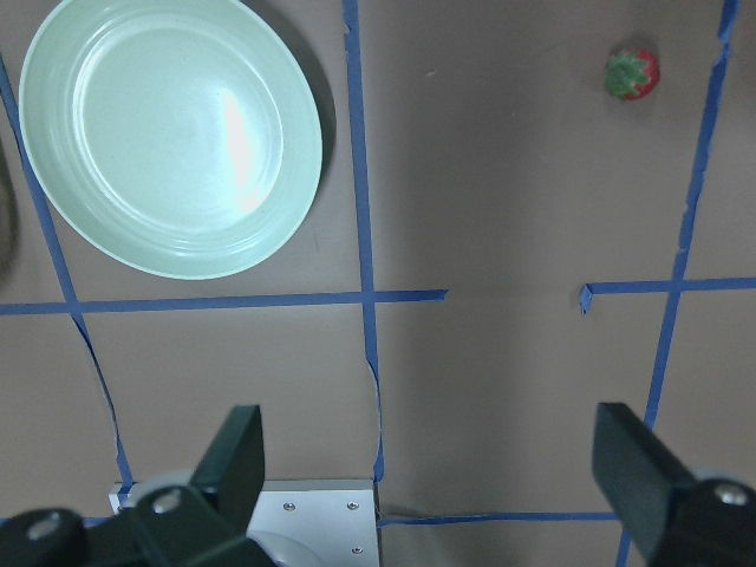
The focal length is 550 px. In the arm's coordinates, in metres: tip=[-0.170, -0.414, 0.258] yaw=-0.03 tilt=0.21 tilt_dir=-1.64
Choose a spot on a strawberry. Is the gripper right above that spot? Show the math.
Strawberry: at (633, 65)
Spot straight below the gripper: (413, 189)
Offset right in the image: about 0.134 m
Offset up in the image: about 0.082 m
Image right, in the arm's axes = (cos(yaw), sin(yaw)) = (cos(-0.03), sin(-0.03)) = (1.000, -0.030)
Image up, in the arm's axes = (-sin(yaw), cos(yaw)) = (0.030, 1.000)
Move = offset right * image right + offset up * image up = 0.134 * (1.000, -0.030) + 0.082 * (0.030, 1.000) = (0.136, 0.078) m
Target = tip + move = (-0.170, -0.414) + (0.136, 0.078) = (-0.034, -0.336) m
Distance to move = sqrt(0.136^2 + 0.078^2) = 0.157 m
Lined up (within 0.02 m)? 0.157 >= 0.02, so no
